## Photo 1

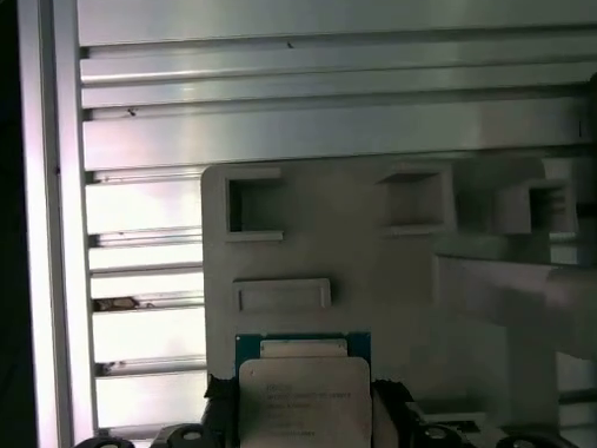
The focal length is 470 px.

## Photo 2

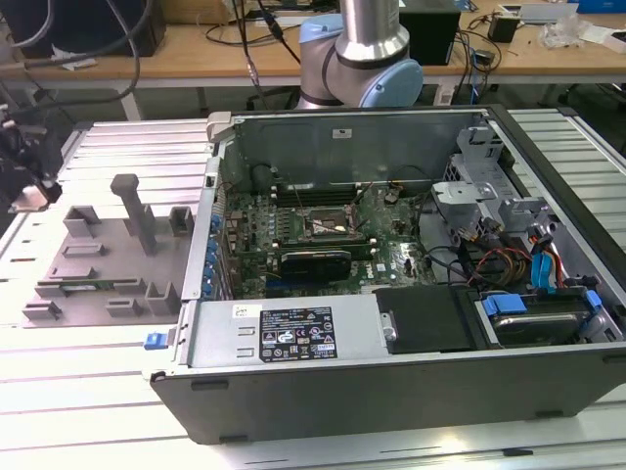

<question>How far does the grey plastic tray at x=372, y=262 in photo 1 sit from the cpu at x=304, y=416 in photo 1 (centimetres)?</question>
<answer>They're about 15.2 centimetres apart.</answer>
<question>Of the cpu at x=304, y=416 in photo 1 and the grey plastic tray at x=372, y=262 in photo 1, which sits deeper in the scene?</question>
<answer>The grey plastic tray, I'd say.</answer>
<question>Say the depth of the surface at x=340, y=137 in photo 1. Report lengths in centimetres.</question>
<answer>The surface at x=340, y=137 in photo 1 sits about 29.7 centimetres away.</answer>
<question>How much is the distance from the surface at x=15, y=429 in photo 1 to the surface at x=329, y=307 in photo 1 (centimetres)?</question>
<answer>The distance is about 111.3 centimetres.</answer>
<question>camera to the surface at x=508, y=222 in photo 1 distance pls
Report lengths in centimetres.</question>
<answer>That's 27.7 centimetres.</answer>
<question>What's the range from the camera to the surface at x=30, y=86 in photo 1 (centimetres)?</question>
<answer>Maybe 28.3 centimetres.</answer>
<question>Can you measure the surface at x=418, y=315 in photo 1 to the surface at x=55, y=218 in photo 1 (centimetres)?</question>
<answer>It comes to 23.4 centimetres.</answer>
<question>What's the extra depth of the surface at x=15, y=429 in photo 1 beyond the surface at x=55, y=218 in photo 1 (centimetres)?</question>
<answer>That's about 76.3 centimetres.</answer>
